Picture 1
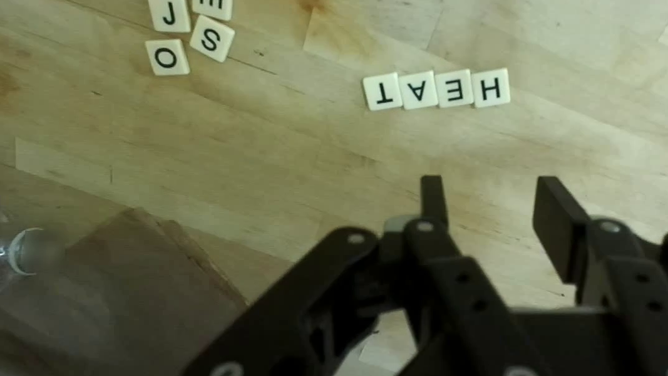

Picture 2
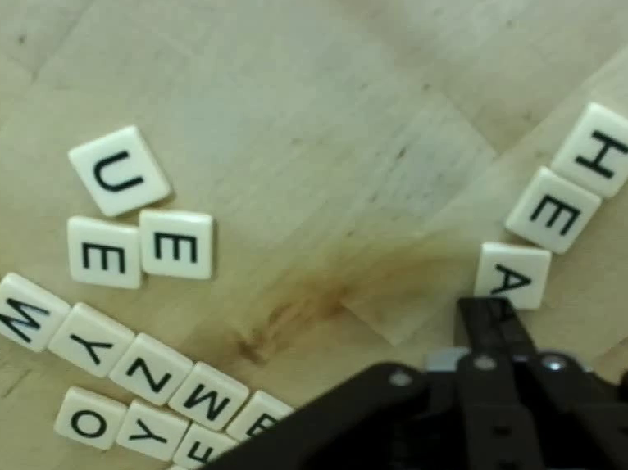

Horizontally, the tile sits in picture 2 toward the right.
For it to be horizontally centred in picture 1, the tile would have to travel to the right.
